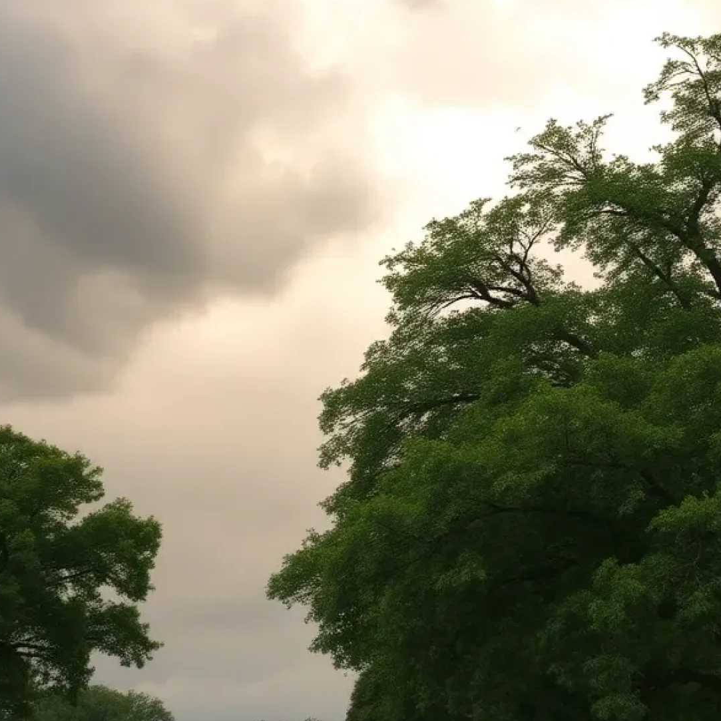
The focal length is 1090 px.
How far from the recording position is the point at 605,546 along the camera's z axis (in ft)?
61.8

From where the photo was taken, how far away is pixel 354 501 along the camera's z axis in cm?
2156

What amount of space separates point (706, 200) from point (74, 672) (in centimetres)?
2471

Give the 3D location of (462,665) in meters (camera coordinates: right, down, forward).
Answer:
(2.06, 6.19, 22.24)

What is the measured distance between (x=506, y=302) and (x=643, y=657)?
38.7 ft

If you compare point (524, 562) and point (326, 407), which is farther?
point (326, 407)

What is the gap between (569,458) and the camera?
17410mm

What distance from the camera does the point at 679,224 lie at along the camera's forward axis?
24.0 m

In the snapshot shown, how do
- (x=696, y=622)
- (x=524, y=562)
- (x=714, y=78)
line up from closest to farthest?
(x=696, y=622) < (x=524, y=562) < (x=714, y=78)

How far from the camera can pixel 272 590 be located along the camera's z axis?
2475 cm

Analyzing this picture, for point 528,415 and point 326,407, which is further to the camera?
point 326,407

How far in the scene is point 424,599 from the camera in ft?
62.0

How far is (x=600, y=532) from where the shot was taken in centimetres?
1886

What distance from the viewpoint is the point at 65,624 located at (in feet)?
114

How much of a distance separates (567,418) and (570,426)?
0.45 ft

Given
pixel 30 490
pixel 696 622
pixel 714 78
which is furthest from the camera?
pixel 30 490

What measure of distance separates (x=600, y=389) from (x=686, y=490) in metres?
2.27

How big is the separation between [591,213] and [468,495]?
8932 mm

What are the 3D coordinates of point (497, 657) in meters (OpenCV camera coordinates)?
(2.63, 5.71, 21.07)

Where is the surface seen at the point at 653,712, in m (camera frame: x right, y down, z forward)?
(6.38, 7.69, 24.05)

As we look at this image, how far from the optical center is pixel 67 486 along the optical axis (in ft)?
115

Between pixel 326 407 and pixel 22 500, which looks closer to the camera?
pixel 326 407

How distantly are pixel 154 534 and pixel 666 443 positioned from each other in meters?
23.3
